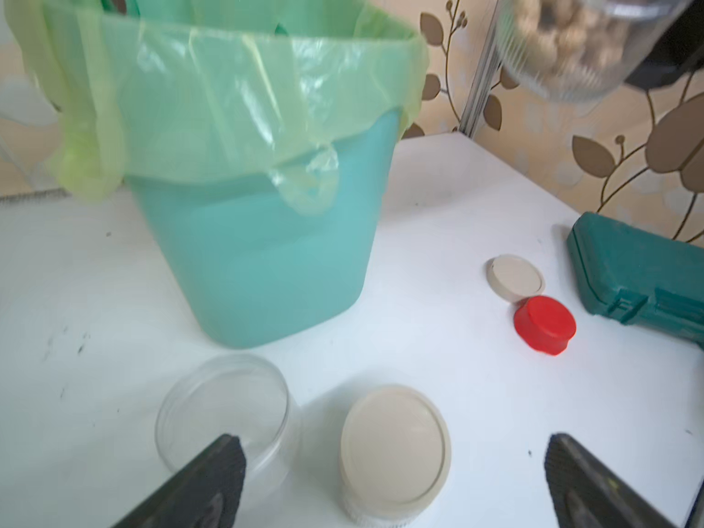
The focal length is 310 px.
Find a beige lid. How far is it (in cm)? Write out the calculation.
Pixel: (394, 449)
Edge pixels: (339, 457), (450, 457)
Apparent span = 450 - 339 = 111 px
Real span ≈ 7.7 cm
Depth = focal length · real span / apparent span = 310 · 7.7 / 111 = 21.5 cm
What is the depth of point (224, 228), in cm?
20.1
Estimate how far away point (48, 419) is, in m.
0.246
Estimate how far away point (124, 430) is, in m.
0.251
